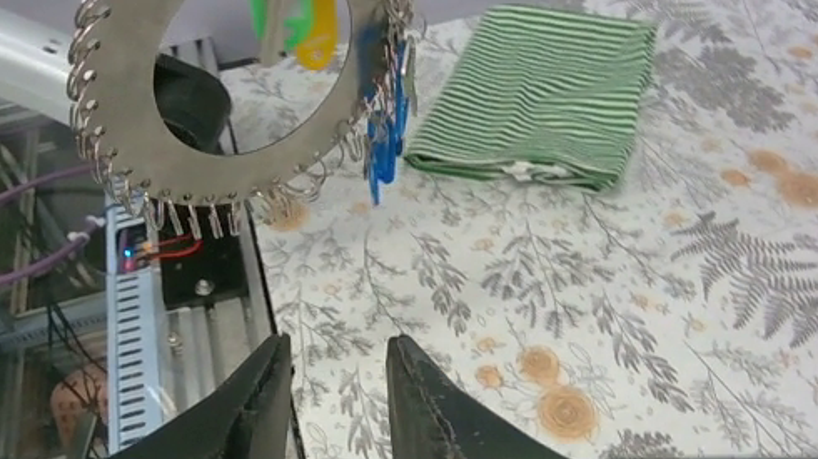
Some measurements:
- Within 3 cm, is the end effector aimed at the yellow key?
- Yep.
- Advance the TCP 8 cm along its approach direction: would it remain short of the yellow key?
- Yep.
